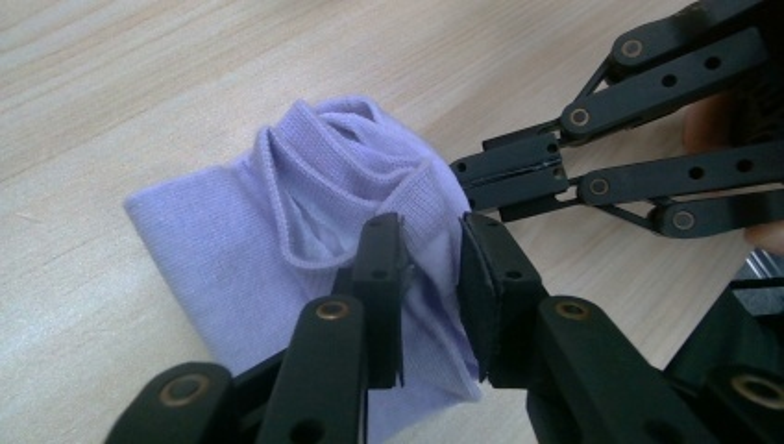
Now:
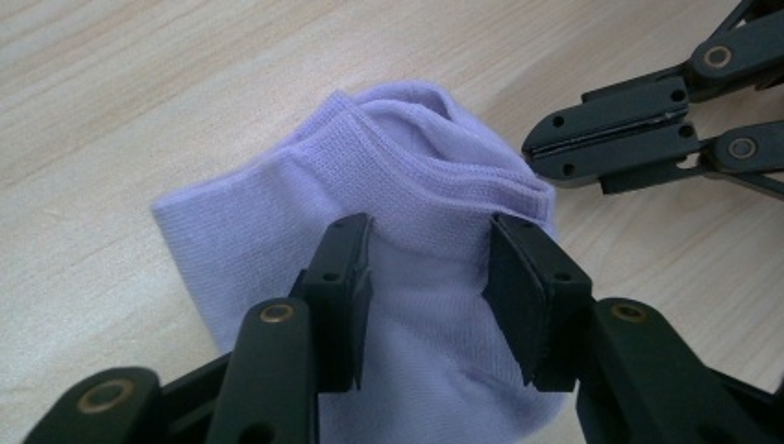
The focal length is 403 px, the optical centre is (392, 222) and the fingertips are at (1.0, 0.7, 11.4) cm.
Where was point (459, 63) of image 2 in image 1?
[400, 87]
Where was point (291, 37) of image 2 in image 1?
[252, 62]
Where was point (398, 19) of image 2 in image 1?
[347, 48]
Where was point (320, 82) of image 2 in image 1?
[278, 101]
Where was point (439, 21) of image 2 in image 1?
[382, 50]
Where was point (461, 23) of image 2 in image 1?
[401, 52]
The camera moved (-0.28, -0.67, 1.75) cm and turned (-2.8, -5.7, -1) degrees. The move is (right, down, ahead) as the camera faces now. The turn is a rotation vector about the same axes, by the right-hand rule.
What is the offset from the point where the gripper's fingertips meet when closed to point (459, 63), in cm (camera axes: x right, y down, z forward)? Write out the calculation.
Same point in image 1: (400, 87)
Lens distortion: small
Without the rotation = (400, 87) rotated by (2.8, 5.7, 1) degrees = (443, 64)
Disparity in x = 443 - 459 = -16 px
Pixels from centre = 443 - 392 = 51 px
Depth = (focal length × move right - pixels from centre × move ahead) / disparity = (403 × (-0.28) - 51 × 1.75) / (-16) = (-112.84 - 89.25) / (-16) = -202.09 / (-16) = 12.6 cm
Right of the camera = (x - centre x) × depth / focal length = (459 - 392) × 12.6 / 403 = 2.1 cm
Down from the camera = (y - centre y) × depth / focal length = (63 - 222) × 12.6 / 403 = -5.0 cm
Offset = (right, down, depth) - fingertips = (2.1, -5.0, 12.6) - (1.0, 0.7, 11.4) = (1.1, -5.7, 1.2) cm
Between the fingers? no
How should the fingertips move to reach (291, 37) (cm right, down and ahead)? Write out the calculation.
Same point in image 1: (252, 62)
Lens distortion: small
Without the rotation = (252, 62) rotated by (2.8, 5.7, 1) degrees = (296, 42)
Disparity in x = 296 - 291 = 5 px, too small to triangulate
Depth by eye ≈ 12.0 cm
Right of the camera = (x - centre x) × depth / focal length = (291 - 392) × 12.0 / 403 = -3.0 cm
Down from the camera = (y - centre y) × depth / focal length = (37 - 222) × 12.0 / 403 = -5.5 cm
Offset = (right, down, depth) - fingertips = (-3.0, -5.5, 12.0) - (1.0, 0.7, 11.4) = (-4.0, -6.2, 0.6) cm
Between the fingers? no
